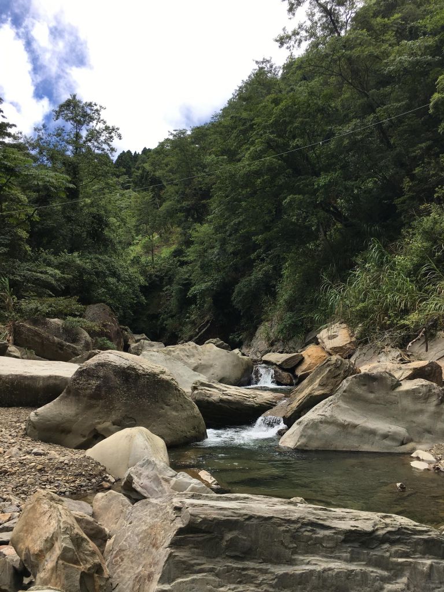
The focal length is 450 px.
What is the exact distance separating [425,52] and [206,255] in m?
15.2

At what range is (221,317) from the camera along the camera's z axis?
84.4 ft

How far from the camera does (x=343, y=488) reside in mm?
5180

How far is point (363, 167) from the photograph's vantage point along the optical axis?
53.9 feet

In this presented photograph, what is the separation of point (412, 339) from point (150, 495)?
8780 millimetres

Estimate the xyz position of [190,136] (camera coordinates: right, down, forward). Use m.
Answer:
(-2.26, -11.45, 32.25)

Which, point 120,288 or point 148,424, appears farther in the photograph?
point 120,288

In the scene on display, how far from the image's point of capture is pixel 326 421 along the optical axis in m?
7.04

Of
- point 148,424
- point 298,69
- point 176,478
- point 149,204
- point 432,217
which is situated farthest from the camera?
point 149,204

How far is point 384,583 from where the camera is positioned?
8.17 ft

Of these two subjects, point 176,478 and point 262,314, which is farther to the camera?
point 262,314

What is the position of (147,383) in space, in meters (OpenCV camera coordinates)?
(-1.14, 1.33, 6.91)

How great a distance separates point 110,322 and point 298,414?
10.9 meters

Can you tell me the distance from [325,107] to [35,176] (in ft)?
36.8

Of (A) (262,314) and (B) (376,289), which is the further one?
(A) (262,314)

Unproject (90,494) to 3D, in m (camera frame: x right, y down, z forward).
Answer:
(-1.37, 2.06, 4.68)

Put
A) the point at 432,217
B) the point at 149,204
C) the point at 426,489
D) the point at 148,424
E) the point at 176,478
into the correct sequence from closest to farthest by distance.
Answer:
the point at 176,478 < the point at 426,489 < the point at 148,424 < the point at 432,217 < the point at 149,204

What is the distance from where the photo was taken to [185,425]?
23.8 ft

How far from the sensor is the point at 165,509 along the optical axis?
269 cm

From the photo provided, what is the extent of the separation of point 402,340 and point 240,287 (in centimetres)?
1291

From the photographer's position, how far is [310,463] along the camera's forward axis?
630 cm

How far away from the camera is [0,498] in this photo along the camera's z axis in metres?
4.06

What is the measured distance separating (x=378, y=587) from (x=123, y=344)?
16.8 m
